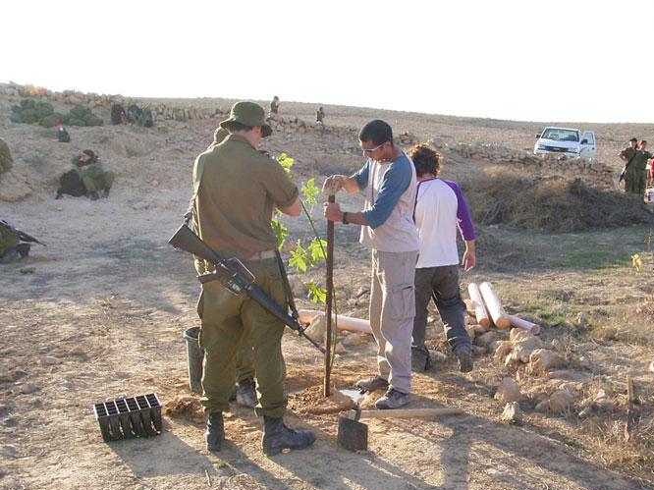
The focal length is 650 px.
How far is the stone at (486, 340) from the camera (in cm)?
633.2
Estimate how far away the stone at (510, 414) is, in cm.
457.0
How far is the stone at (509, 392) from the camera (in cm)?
490.6
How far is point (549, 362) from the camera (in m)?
5.51
